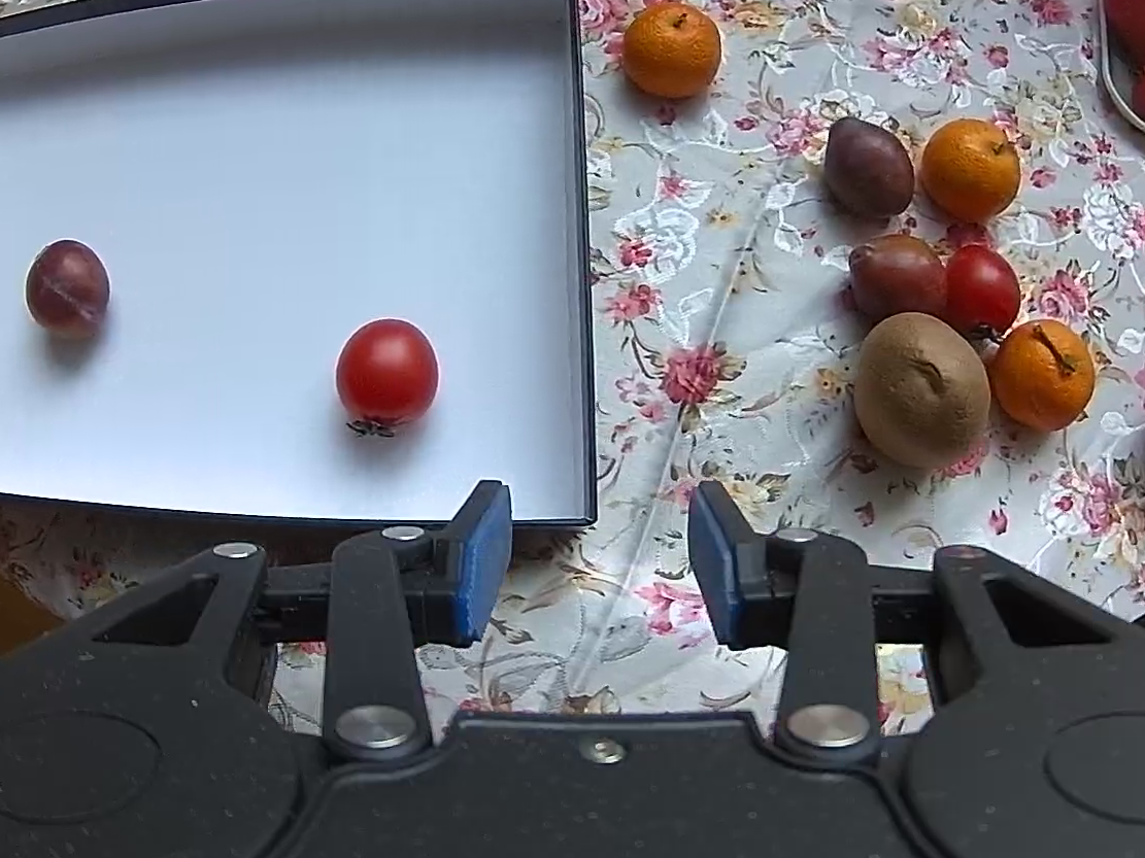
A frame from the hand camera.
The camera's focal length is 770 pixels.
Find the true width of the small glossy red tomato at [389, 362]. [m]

Something like 0.034 metres.

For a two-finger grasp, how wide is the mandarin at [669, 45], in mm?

Roughly 40 millimetres.

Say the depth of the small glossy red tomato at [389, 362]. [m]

It's about 0.237 metres away.

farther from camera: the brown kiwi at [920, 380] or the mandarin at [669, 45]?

I think the mandarin.

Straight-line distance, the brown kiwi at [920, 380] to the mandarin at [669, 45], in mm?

roughly 158 millimetres

